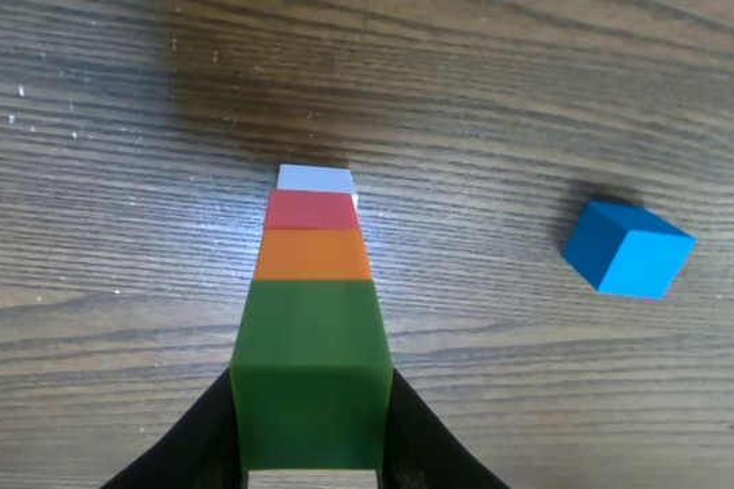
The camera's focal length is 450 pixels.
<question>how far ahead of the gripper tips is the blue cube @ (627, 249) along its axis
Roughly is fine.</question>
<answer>Looks like 6 cm.</answer>
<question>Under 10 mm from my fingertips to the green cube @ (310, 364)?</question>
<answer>No</answer>
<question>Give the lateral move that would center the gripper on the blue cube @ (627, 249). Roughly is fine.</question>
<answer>My estimate is 11 cm right.</answer>
